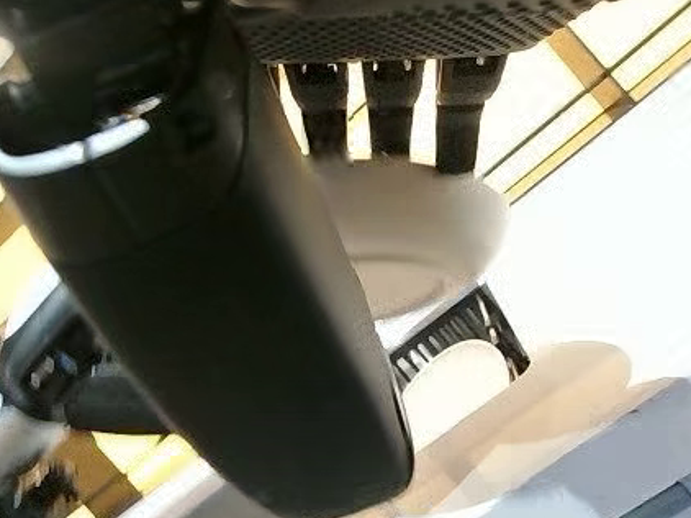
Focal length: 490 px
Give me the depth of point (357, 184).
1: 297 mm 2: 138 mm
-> 2
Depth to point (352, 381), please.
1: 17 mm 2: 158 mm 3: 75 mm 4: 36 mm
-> 3
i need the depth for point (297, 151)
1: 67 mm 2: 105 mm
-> 1
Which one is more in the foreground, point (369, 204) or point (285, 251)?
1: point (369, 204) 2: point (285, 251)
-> 2
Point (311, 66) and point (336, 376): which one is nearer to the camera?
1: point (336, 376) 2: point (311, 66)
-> 1
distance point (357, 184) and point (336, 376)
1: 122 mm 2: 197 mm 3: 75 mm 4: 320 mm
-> 3
